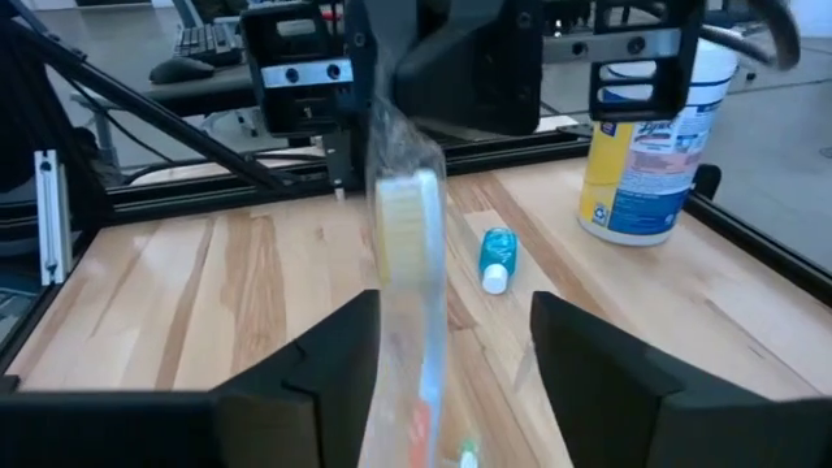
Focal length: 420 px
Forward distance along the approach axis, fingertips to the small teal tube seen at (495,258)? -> 303 millimetres ahead.
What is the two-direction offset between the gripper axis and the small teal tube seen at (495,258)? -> Move 70 millimetres right and 119 millimetres down.
